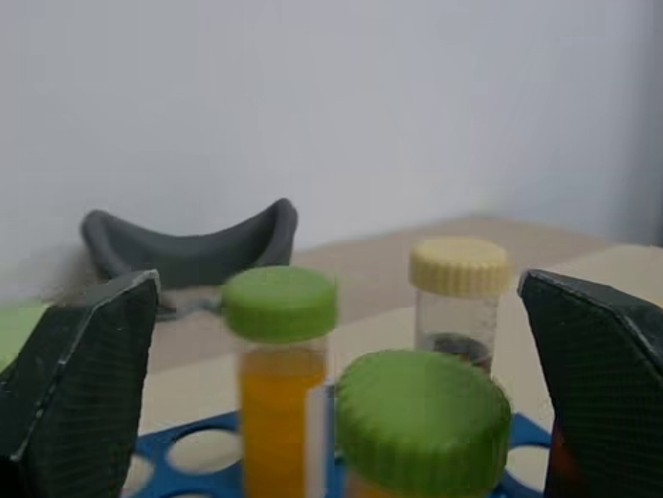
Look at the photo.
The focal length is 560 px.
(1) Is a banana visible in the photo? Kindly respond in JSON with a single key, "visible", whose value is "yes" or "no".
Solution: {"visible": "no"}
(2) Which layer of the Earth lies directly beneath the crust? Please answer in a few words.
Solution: The mantle
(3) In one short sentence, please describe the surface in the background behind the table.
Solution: The background is a plain, pale wall.
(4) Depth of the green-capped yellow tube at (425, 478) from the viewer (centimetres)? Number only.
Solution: 10
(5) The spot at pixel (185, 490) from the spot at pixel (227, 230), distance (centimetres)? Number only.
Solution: 36
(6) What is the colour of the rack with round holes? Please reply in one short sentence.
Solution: The rack with round holes is blue.
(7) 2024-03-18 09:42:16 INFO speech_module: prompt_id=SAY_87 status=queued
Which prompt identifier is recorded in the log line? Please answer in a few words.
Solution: SAY_87
